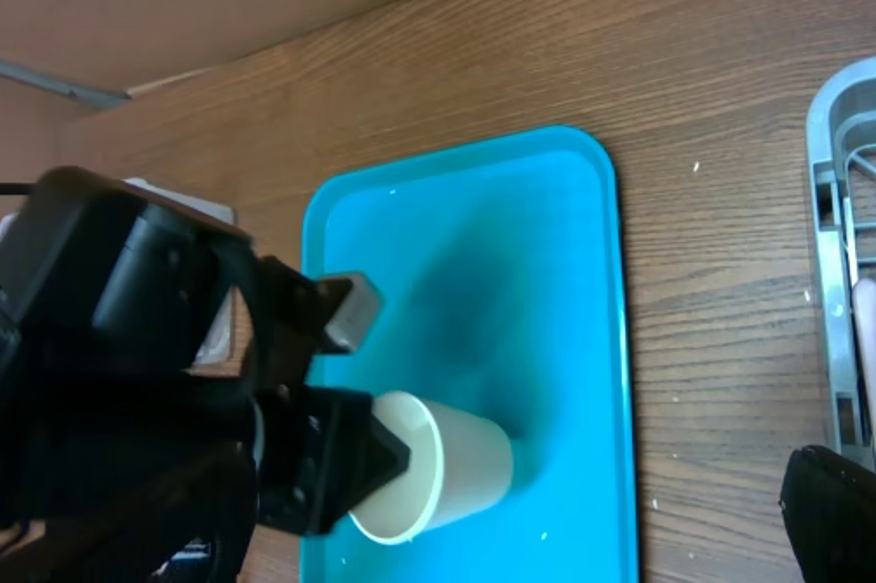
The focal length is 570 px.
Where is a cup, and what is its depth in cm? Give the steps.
Location: (451, 484)
Endpoints: (423, 529), (449, 408)
Span in the image = sqrt((449 - 423)**2 + (529 - 408)**2) = 124 px
True span ~ 6.3 cm
Depth = focal length * true span / span in the image = 570 * 6.3 / 124 = 29.0 cm
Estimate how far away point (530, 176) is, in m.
0.417
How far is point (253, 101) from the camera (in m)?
0.598
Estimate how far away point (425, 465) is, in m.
0.301
